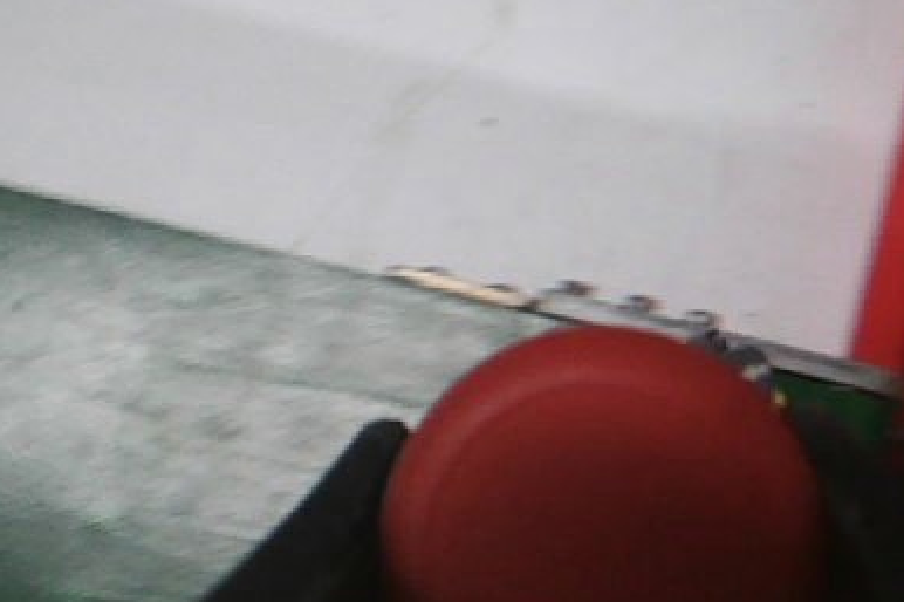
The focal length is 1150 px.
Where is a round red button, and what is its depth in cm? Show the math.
Position in the image: (605, 502)
Endpoints: (385, 552), (820, 552)
Apparent size = 820 - 385 = 435 px
Physical size ~ 3.5 cm
Distance from the camera = focal length * physical size / apparent size = 1150 * 3.5 / 435 = 9.3 cm
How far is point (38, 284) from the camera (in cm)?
23.9
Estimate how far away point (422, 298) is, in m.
0.239
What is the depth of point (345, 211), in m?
0.315
